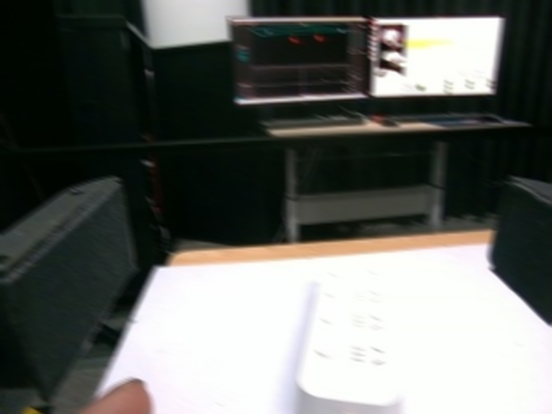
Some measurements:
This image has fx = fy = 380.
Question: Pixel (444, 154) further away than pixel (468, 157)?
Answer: Nope

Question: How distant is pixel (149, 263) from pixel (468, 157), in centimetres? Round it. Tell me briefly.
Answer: 217cm

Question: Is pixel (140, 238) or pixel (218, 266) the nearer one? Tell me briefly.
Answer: Closer: pixel (218, 266)

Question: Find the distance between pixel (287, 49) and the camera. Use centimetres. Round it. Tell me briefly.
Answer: Around 173cm.

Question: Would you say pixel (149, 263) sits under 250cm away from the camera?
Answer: Yep

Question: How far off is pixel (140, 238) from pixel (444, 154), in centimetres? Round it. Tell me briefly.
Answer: It's about 154cm.

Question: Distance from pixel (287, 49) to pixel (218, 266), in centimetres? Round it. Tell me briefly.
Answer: I'd say 147cm.

